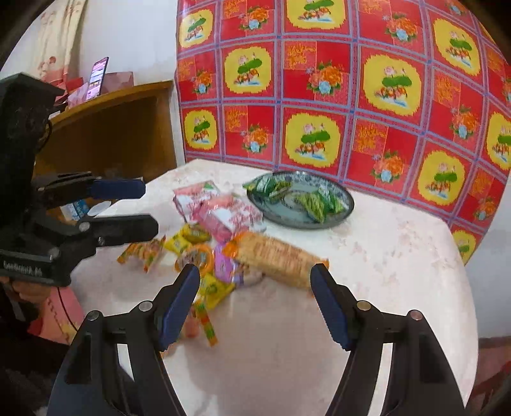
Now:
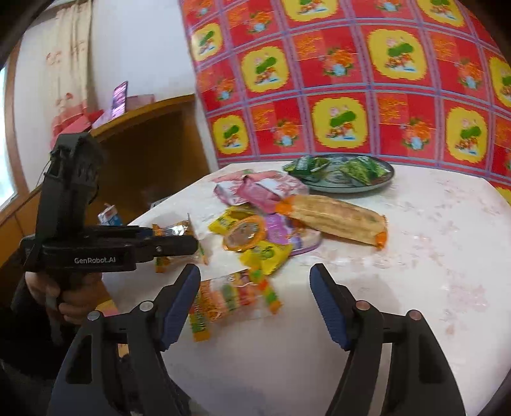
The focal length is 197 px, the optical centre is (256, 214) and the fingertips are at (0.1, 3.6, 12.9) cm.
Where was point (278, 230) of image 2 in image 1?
[224, 264]
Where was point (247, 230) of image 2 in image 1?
[198, 258]
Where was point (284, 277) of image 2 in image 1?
[224, 310]
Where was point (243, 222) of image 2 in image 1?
[195, 249]
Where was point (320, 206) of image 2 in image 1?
[265, 251]
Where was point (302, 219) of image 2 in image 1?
[246, 262]
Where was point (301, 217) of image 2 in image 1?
[245, 261]
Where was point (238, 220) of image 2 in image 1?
[190, 244]
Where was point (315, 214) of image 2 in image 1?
[258, 261]
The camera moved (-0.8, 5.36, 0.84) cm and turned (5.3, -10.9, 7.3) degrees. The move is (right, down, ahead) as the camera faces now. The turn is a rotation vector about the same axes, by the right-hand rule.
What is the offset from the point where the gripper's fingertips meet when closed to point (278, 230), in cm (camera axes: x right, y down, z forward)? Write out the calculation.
In image 1: (224, 264)
Lens distortion: small
Without the rotation = (224, 264) rotated by (-5.3, 10.9, -7.3) degrees = (269, 285)
Shift in y = 285 - 230 = 55 px
Pixels from centre = 285 - 214 = 71 px
Depth = (focal length · move down - pixels from centre · move ahead) / shift = (197 · 5.36 - 71 · 0.84) / 55 = (1055.92 - 59.64) / 55 = 996.28 / 55 = 18.1 cm
Right of the camera = (x - centre x) · depth / focal length = (278 - 256) · 18.1 / 197 = 2.0 cm
Down from the camera = (y - centre y) · depth / focal length = (230 - 214) · 18.1 / 197 = 1.5 cm
From the fingertips = (right, down, depth) - fingertips = (2.0, 1.5, 18.1) - (0.1, 3.6, 12.9) = (1.9, -2.1, 5.2) cm
Would closing now pinch that exact spot? no
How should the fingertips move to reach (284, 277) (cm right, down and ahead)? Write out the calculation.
In image 1: (224, 310)
Lens distortion: too large to triangulate
Estimated depth ≈ 14.8 cm
Right of the camera ≈ 2.2 cm
Down from the camera ≈ 5.0 cm
From the fingertips = (right, down, depth) - fingertips = (2.2, 5.0, 14.8) - (0.1, 3.6, 12.9) = (2.1, 1.4, 1.9) cm
Would closing now pinch that exact spot? maybe
